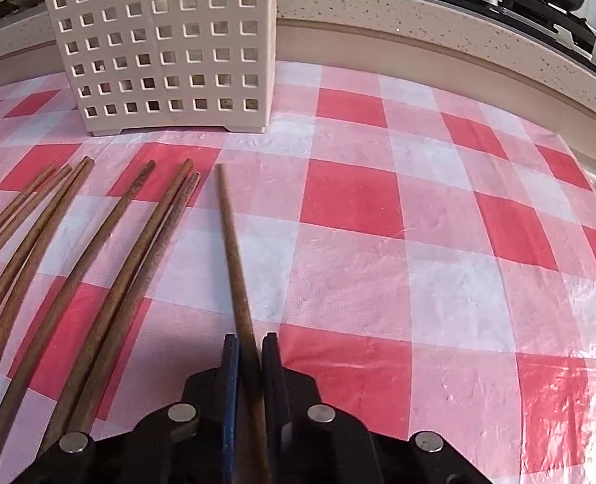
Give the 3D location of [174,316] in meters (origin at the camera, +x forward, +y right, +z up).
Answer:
(0.135, -0.051, -0.031)

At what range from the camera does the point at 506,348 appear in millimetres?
137

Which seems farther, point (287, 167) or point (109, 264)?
point (287, 167)

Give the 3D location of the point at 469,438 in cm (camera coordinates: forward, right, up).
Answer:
(11.0, 7.2, -7.6)

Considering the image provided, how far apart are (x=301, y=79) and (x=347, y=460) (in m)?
0.31

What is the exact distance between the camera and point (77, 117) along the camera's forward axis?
0.25 metres

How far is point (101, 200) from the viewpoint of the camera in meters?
0.18

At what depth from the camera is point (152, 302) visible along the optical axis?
13.8 centimetres

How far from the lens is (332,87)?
0.964 feet

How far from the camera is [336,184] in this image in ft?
0.65

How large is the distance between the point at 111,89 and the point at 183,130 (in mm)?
61

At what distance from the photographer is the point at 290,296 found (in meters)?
0.15

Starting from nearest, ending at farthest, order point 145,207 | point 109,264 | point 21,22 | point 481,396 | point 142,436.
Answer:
point 142,436 → point 481,396 → point 109,264 → point 145,207 → point 21,22

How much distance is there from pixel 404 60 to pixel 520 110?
148mm

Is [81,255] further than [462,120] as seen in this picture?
No

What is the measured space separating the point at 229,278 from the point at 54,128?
0.23 m

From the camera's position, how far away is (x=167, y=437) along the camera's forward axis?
6.6 centimetres

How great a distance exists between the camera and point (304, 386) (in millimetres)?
93

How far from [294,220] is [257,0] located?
4.98 inches

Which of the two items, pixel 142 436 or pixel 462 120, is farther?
pixel 462 120

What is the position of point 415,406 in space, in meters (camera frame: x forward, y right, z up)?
(0.119, 0.048, -0.063)

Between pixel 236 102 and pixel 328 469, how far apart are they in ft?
0.68

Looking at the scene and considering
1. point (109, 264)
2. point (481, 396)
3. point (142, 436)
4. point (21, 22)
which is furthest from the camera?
point (21, 22)
